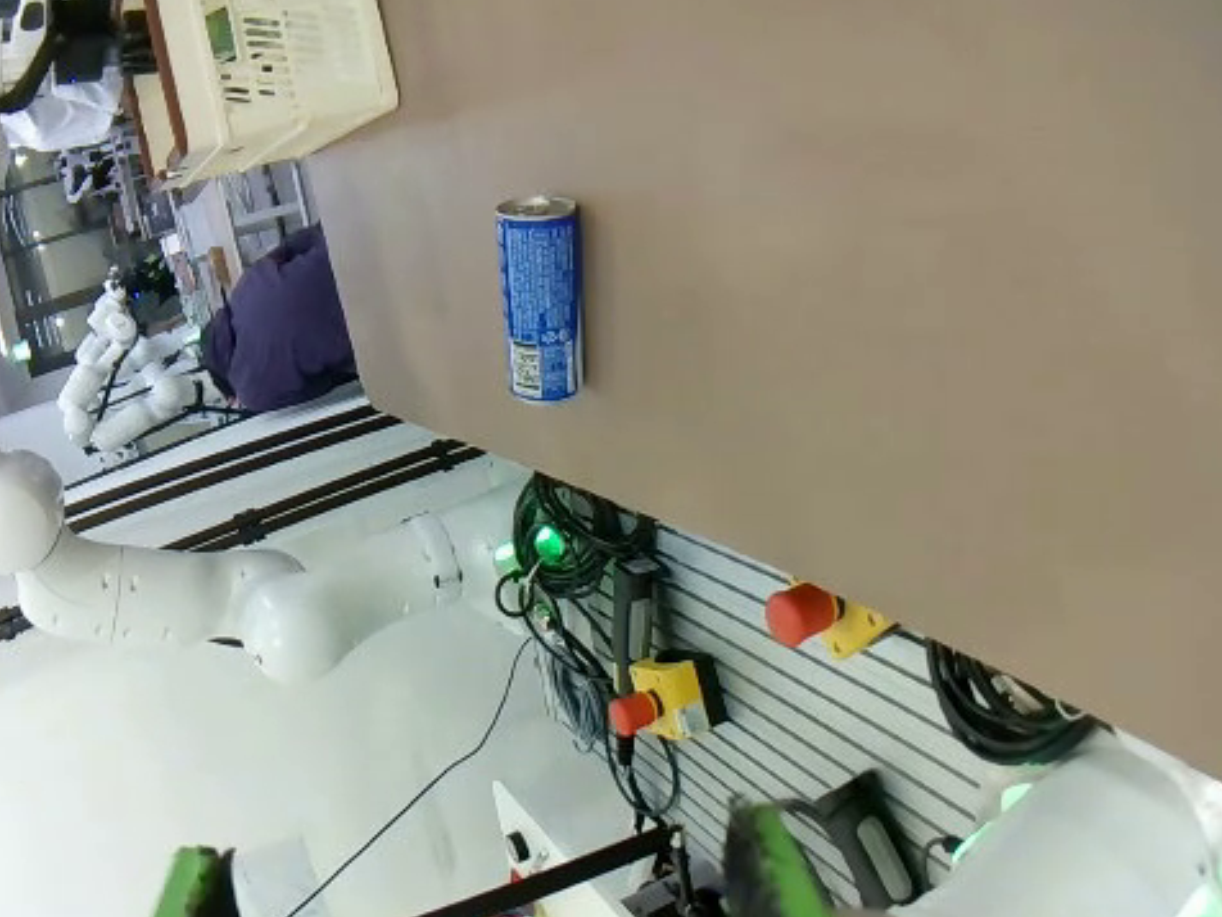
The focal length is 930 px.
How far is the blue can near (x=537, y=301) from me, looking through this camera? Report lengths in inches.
Approximately 22.9 inches.
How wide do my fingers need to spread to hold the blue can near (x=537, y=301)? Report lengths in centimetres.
Approximately 5.1 centimetres.
